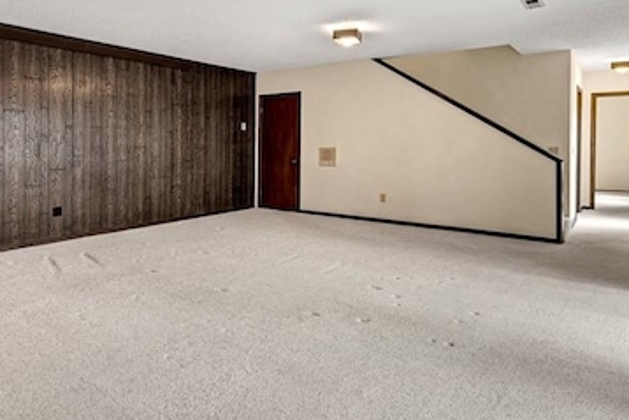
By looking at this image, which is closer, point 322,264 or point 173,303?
point 173,303

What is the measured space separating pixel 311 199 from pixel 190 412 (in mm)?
6226

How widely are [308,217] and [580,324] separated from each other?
469 centimetres

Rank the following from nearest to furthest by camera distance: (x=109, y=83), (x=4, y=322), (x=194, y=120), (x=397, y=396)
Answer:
(x=397, y=396)
(x=4, y=322)
(x=109, y=83)
(x=194, y=120)

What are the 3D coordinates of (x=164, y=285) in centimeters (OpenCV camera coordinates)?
(-122, 60, 395)

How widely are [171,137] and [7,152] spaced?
2.47m

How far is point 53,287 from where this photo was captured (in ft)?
12.3

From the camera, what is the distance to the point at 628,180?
1278cm

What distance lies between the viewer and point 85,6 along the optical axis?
4030mm

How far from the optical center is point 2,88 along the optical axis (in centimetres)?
467

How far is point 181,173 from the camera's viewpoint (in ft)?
23.6

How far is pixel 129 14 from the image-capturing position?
4.38 metres

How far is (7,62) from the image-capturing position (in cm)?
468

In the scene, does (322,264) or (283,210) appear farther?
(283,210)

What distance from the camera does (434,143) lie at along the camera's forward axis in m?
7.24

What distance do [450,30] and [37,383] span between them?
5082 millimetres

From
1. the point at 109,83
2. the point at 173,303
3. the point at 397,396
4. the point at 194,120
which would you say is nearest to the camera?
the point at 397,396

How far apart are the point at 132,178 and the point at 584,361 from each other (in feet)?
17.1

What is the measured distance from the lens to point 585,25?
5.57 m

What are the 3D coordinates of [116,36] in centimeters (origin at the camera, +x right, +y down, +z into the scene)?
(-226, -198, 521)

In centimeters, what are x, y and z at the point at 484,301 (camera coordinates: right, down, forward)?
(118, 63, 403)

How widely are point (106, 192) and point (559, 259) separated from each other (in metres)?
5.10

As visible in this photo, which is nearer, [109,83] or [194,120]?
[109,83]
